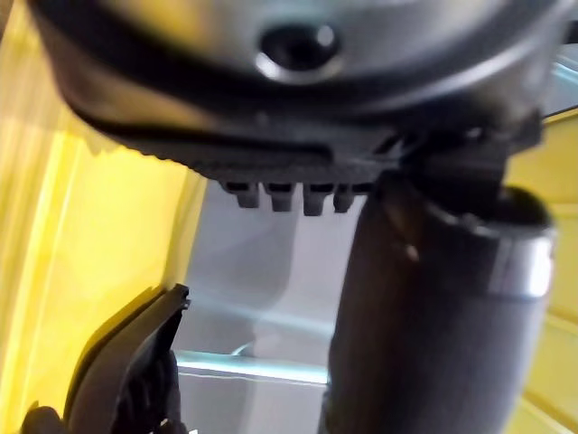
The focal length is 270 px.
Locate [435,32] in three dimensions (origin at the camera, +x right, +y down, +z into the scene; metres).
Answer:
(0.021, -0.031, 0.042)

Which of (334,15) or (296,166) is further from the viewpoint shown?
(296,166)

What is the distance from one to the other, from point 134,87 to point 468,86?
0.190ft

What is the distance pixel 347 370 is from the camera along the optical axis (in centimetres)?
6.6

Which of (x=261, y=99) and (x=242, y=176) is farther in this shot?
(x=242, y=176)

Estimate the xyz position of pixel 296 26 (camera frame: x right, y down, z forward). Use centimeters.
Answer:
(-0.1, -3.2, 4.2)

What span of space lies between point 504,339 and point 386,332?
20 mm

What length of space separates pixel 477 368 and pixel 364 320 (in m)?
0.022

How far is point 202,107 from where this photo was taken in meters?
0.049

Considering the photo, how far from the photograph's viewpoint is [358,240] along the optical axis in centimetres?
6.3

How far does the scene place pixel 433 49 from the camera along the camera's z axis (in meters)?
0.044

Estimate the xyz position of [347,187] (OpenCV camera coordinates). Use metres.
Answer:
(0.017, -0.016, 0.097)

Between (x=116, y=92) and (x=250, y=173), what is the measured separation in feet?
0.104

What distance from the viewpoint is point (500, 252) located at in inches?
1.75

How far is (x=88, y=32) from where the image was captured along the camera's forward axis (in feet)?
0.139

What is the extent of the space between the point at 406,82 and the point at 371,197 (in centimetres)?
2.4

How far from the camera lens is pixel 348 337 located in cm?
6.6

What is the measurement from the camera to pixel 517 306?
4.6cm

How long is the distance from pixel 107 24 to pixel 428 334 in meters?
0.076

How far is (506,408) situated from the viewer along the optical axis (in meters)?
0.052

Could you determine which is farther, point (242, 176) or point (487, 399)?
point (242, 176)
